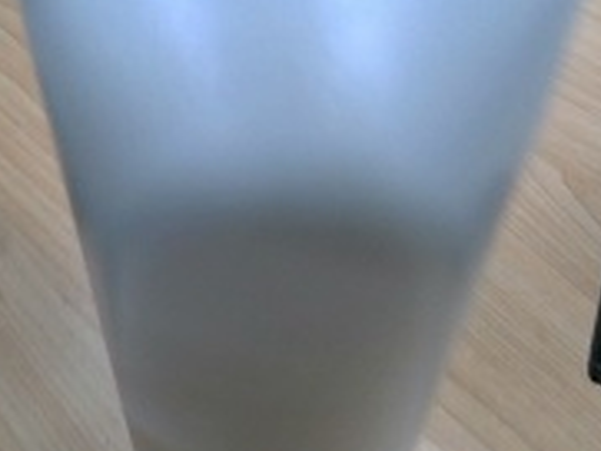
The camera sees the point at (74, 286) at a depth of 25 centimeters.
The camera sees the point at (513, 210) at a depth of 29 centimeters.
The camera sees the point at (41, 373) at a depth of 23 centimeters.
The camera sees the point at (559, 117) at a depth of 32 centimeters.
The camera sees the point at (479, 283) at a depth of 26 centimeters.
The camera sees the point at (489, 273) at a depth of 27 centimeters.
